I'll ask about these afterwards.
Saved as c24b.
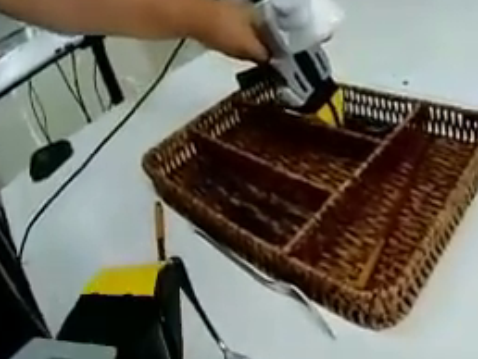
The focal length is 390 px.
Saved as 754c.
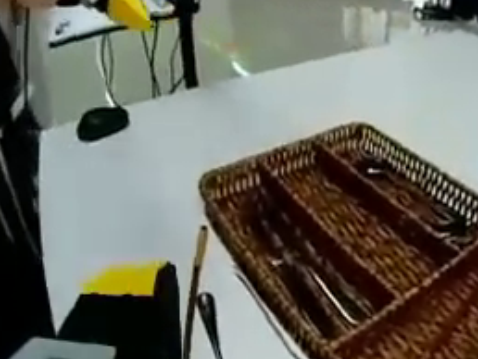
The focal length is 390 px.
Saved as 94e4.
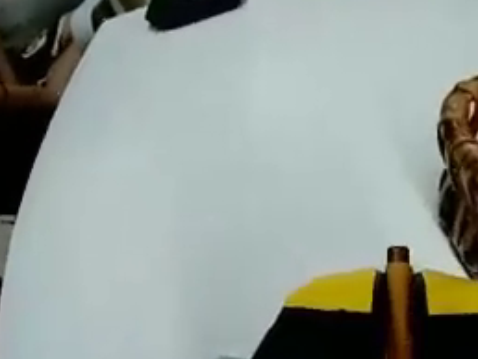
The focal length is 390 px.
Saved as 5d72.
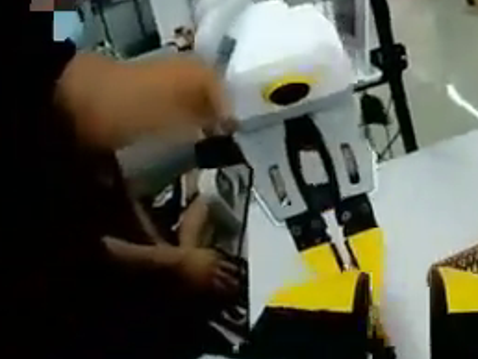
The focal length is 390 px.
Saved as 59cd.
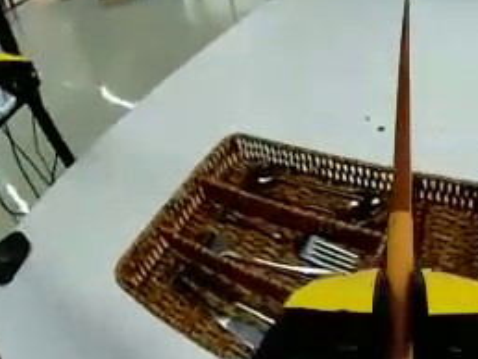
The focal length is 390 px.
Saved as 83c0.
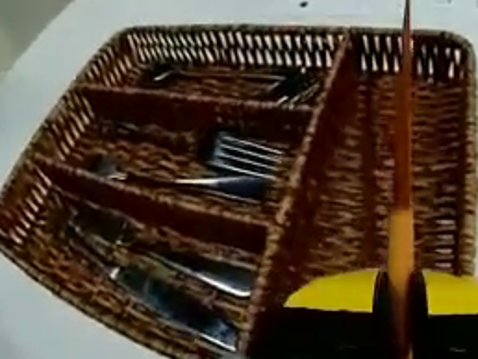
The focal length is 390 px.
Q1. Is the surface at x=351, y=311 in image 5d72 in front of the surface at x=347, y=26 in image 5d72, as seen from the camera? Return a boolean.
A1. true

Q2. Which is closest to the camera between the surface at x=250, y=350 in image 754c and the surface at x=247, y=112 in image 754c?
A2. the surface at x=250, y=350 in image 754c

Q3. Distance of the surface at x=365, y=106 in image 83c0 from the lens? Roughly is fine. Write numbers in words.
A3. twenty-eight centimetres

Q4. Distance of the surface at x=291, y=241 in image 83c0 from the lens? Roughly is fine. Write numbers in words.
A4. twenty-two centimetres

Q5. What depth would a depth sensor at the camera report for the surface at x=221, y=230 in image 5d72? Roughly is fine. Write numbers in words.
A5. one hundred fifteen centimetres

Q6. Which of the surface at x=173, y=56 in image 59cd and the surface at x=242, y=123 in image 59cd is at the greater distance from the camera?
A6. the surface at x=173, y=56 in image 59cd

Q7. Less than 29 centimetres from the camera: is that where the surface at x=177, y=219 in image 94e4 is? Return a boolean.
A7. true

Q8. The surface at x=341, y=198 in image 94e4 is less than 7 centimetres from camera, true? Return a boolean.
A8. false

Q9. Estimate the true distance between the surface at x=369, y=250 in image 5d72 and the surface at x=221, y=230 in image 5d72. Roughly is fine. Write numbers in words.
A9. ninety-four centimetres

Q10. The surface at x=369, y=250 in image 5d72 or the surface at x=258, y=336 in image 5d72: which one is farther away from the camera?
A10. the surface at x=369, y=250 in image 5d72

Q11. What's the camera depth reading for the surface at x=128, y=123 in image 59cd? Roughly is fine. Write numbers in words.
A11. seventy-five centimetres

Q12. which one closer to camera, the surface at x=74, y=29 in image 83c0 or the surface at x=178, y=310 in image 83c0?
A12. the surface at x=178, y=310 in image 83c0

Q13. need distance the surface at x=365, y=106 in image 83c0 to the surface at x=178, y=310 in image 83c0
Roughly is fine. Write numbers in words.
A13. twenty centimetres

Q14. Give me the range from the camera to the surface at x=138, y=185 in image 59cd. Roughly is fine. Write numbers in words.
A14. sixty-one centimetres

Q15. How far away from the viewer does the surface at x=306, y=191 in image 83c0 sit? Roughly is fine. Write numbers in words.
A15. twenty-three centimetres

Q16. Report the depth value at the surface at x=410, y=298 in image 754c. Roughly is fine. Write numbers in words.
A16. thirty-one centimetres

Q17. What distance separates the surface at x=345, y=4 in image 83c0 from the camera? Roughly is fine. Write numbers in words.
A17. thirty-nine centimetres

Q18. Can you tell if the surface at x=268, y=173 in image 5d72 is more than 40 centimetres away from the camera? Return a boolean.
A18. false

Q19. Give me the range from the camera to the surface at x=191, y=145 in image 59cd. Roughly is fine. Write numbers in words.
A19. sixty-four centimetres

